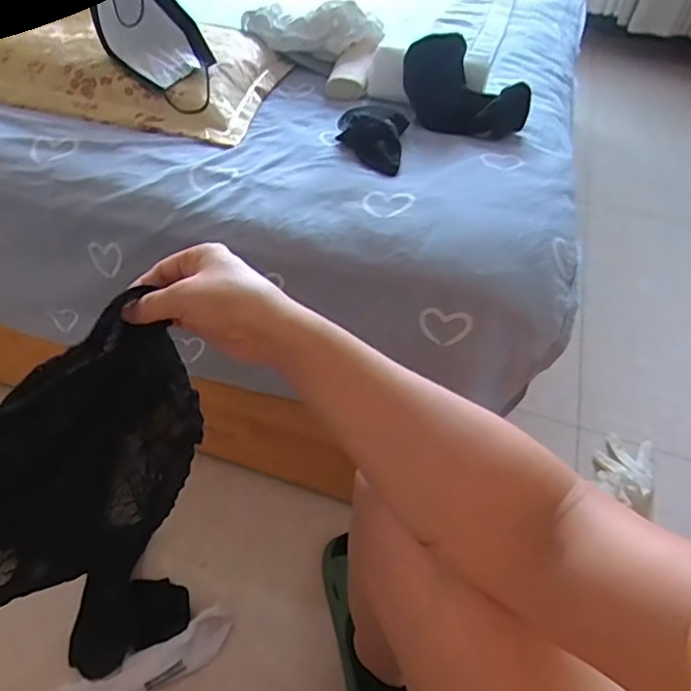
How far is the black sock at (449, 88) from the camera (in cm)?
64.6
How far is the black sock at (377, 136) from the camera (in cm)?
61.0
